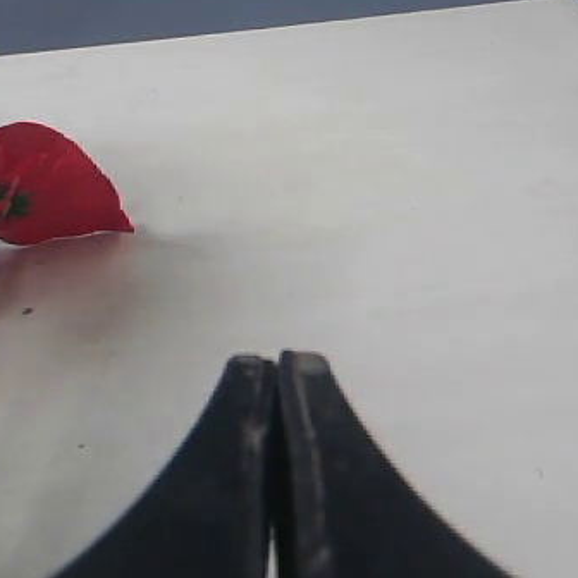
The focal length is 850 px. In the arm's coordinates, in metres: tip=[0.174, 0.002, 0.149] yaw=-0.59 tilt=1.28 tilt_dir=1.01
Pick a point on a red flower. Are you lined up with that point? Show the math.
Red flower: pixel (55, 190)
Spot straight below the gripper: below the picture
Gap right in the picture ≈ -0.116 m
Gap up in the picture ≈ 0.251 m
Picture right, in the arm's axes = (cos(yaw), sin(yaw)) = (cos(-0.59), sin(-0.59)) = (0.831, -0.556)
Picture up, in the arm's axes = (-sin(yaw), cos(yaw)) = (0.556, 0.831)
Move = gap right × picture right + gap up × picture up = -0.116 × (0.831, -0.556) + 0.251 × (0.556, 0.831) = (0.043, 0.273) m
New position = tip + move = (0.174, 0.002) + (0.043, 0.273) = (0.217, 0.275) m
Distance to move = √(0.043² + 0.273²) = 0.276 m
Lined up (within 0.02 m)? 0.276 ≥ 0.02, so no
